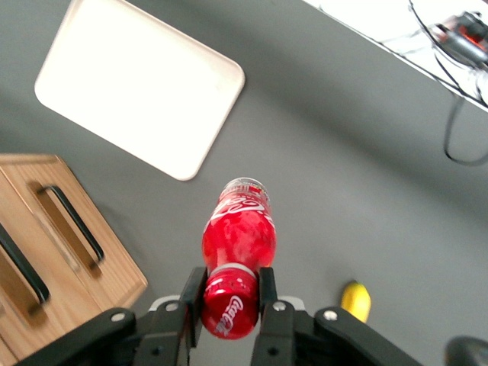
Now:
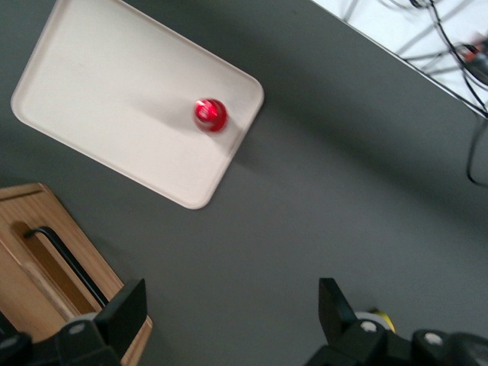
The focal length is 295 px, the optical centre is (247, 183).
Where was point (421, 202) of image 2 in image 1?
[398, 178]
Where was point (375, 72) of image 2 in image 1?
[350, 55]
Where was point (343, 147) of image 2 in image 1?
[320, 125]
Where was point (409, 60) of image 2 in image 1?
[384, 42]
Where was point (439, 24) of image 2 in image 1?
[412, 7]
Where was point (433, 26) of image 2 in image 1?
[407, 9]
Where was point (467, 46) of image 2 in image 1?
[438, 26]
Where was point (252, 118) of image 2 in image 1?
[235, 99]
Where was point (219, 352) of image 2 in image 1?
hidden
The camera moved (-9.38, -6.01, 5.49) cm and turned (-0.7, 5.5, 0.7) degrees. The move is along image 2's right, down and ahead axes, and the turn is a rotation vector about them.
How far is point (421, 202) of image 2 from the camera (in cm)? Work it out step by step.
Same point in image 1: (398, 178)
Lens distortion: small
Without the rotation = (398, 178) rotated by (0.7, -5.5, -0.7) degrees = (364, 173)
Disparity in x = 364 - 421 = -57 px
Pixels from centre = 364 - 247 = 117 px
Depth = (focal length * move right - pixels from centre * move ahead) / disparity = (295 * (-9.38) - 117 * 5.49) / (-57) = (-2767.1 - 642.33) / (-57) = -3409.43 / (-57) = 59.8 cm
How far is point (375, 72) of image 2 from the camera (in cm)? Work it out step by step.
Same point in image 1: (350, 55)
Lens distortion: small
Without the rotation = (350, 55) rotated by (0.7, -5.5, -0.7) degrees = (318, 53)
Disparity in x = 318 - 375 = -57 px
Pixels from centre = 318 - 247 = 71 px
Depth = (focal length * move right - pixels from centre * move ahead) / disparity = (295 * (-9.38) - 71 * 5.49) / (-57) = (-2767.1 - 389.79) / (-57) = -3156.89 / (-57) = 55.4 cm
